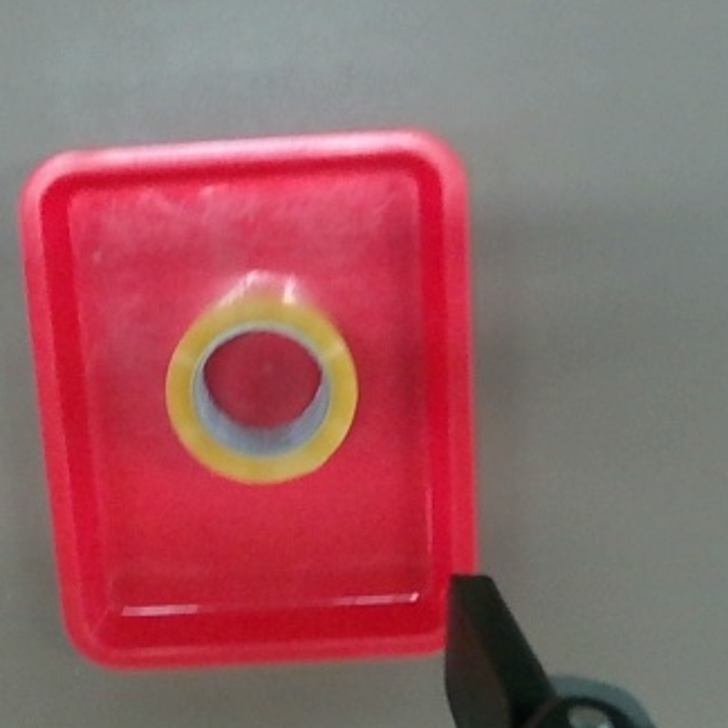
I need to know whether the red tray @ (299, 534) is less than 20 centimetres from the hand's fingertips. Return JSON.
Answer: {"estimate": false}
How much further along its pointing direction must the tool tip go to reach the level of the tape @ (243, 453)? In cm, please. Return JSON.
Answer: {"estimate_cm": 34.6}
